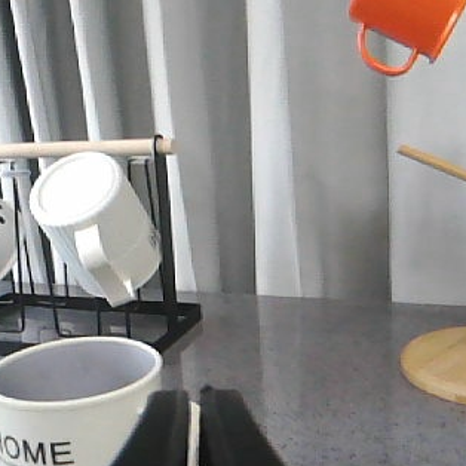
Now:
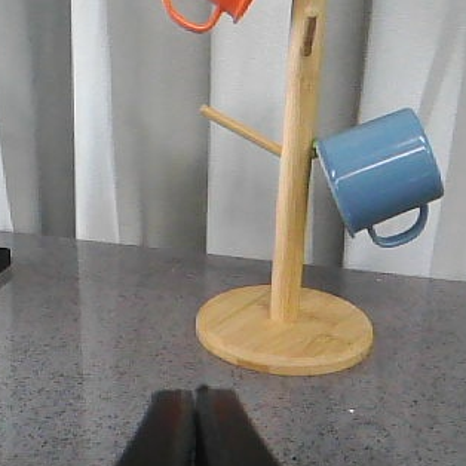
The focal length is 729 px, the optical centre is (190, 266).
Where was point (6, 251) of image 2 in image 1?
[197, 307]
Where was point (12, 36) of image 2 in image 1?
[195, 109]
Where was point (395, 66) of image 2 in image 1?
out of view
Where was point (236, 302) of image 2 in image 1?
[440, 343]
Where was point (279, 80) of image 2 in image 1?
[464, 123]
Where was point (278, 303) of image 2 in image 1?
out of view
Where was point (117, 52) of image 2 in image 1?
[297, 113]
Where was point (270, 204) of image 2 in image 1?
[460, 248]
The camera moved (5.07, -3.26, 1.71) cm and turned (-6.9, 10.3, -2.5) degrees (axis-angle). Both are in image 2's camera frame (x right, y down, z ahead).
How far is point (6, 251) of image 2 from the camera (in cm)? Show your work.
Same point in image 1: (197, 307)
Lens distortion: small
With the camera's turn undone = (197, 307) rotated by (6.9, -10.3, 2.5) degrees = (65, 216)
Disparity in x = 65 − 6 = 59 px
Pixels from centre = 65 − 190 = -125 px
Depth = (focal length × move right − pixels from centre × move ahead) / disparity = (729 × 5.07 − (-125) × 1.71) / 59 = (3696.03 − (-213.75)) / 59 = 3909.78 / 59 = 66.3 cm
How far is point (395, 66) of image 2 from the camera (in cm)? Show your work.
Same point in image 1: out of view, so can't triangulate
Depth by eye ≈ 61.1 cm
